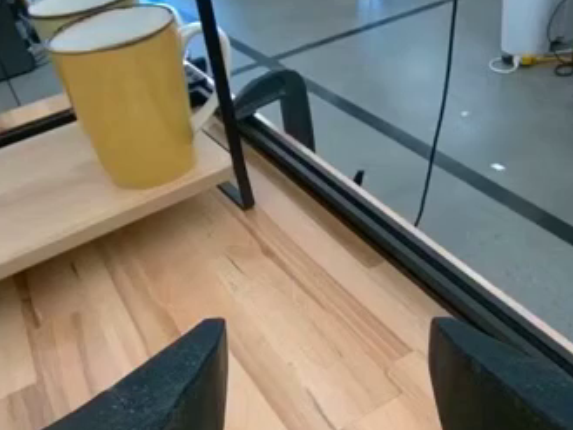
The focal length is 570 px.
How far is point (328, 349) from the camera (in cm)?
36.2
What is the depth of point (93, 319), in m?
0.411
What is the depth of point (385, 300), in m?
0.389
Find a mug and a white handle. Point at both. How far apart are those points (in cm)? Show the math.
Mug: at (117, 53), depth ≈ 37.9 cm
White handle: at (190, 28), depth ≈ 41.7 cm
Offset across the image ≈ 5.3 cm
Depth offset = 41.7 − 37.9 = 3.8 cm
Total distance = √(offset across the image² + depth offset²) = √(5.3² + 3.8²) = 6.5 cm
